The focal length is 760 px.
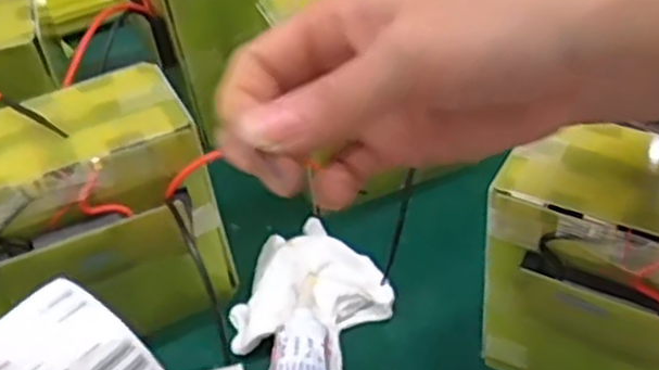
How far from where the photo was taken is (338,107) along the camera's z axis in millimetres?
214

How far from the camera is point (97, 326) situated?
1.027ft

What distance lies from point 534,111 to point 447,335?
9.74 inches

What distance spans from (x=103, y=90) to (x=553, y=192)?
0.833 ft

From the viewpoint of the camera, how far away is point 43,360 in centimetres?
30.3

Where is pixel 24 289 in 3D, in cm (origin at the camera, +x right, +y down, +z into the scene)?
(-15.9, 5.5, 41.3)

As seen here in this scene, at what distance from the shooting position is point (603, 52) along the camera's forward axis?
0.219 metres

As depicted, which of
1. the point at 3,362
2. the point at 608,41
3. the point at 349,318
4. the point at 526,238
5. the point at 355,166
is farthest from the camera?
the point at 349,318

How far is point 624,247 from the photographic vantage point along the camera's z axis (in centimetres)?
32.8

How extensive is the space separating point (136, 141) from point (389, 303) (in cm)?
18.1

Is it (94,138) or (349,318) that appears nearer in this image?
(94,138)

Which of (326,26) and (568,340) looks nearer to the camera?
(326,26)

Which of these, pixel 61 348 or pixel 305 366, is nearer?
pixel 61 348

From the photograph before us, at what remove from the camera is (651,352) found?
0.343 meters

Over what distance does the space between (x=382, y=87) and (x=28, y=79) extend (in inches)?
14.08

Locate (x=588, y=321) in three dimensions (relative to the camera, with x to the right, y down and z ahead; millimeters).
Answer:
(123, 65, 352)

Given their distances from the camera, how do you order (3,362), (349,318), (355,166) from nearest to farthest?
(355,166)
(3,362)
(349,318)

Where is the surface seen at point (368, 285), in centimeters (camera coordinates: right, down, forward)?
(2.5, 6.4, 48.0)

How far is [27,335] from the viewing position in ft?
0.999

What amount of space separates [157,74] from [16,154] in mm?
89

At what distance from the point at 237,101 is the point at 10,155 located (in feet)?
0.713

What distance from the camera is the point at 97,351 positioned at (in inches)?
12.16

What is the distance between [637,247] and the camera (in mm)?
324
